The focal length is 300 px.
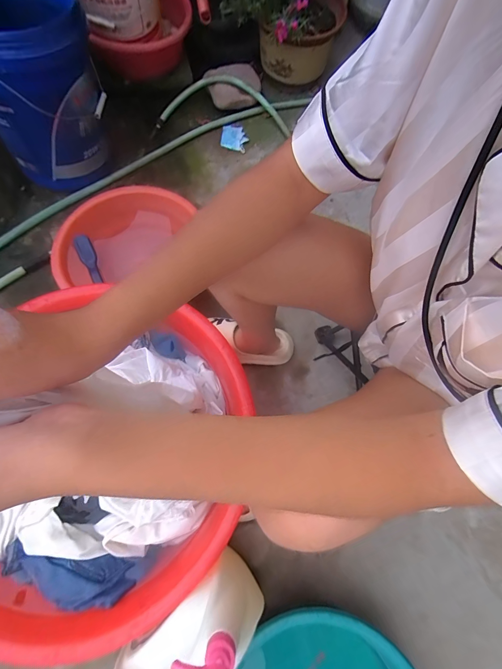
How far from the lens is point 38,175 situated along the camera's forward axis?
83.0cm

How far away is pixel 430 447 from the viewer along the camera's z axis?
0.184m

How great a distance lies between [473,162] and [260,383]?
589mm

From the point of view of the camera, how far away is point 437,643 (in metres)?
0.579

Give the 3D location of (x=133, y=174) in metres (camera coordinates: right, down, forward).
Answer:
(-0.359, -0.487, 0.911)

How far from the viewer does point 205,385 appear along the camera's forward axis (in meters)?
0.613

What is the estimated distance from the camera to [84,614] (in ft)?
1.509

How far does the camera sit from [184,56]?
3.303ft

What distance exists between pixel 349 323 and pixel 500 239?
0.274m

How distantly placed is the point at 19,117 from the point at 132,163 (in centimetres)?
29.4

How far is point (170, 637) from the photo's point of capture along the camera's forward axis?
1.342 ft

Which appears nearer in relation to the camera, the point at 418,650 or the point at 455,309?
the point at 455,309

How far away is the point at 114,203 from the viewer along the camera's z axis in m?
0.767

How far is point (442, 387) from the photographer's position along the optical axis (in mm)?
344

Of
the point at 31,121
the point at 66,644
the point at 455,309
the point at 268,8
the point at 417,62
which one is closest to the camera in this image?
the point at 417,62

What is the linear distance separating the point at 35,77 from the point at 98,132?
0.663 ft

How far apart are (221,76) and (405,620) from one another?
154.4 centimetres

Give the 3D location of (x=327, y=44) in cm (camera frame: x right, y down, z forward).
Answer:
(24.9, -94.8, 97.9)

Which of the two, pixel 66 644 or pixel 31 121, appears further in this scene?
pixel 31 121

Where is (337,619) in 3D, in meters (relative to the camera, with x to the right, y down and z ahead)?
(0.138, 0.457, 0.481)

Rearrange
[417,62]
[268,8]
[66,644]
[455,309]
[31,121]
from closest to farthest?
[417,62] < [455,309] < [66,644] < [31,121] < [268,8]

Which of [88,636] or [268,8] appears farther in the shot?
[268,8]

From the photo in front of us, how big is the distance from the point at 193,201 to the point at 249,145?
0.932ft
